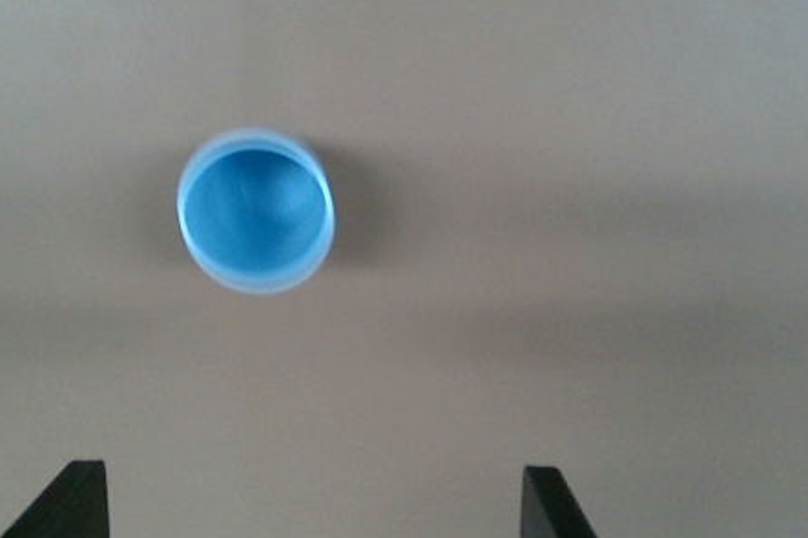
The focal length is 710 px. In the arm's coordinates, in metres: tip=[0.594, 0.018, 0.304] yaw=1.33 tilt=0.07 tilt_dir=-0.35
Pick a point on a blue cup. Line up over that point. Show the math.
Blue cup: at (256, 203)
Where the gripper would land: (350, 227)
Error right in the image ≈ -0.061 m
Error up in the image ≈ 0.017 m
Image right, in the arm's axes = (cos(yaw), sin(yaw)) = (cos(1.33), sin(1.33)) = (0.238, 0.971)
Image up, in the arm's axes = (-sin(yaw), cos(yaw)) = (-0.971, 0.238)
Move = error right × image right + error up × image up = -0.061 × (0.238, 0.971) + 0.017 × (-0.971, 0.238) = (-0.031, -0.055) m
Target = tip + move = (0.594, 0.018) + (-0.031, -0.055) = (0.563, -0.037) m
Distance to move = √((-0.031)² + (-0.055)²) = 0.063 m
Lined up already (within 0.02 m)? 0.063 ≥ 0.02, so no
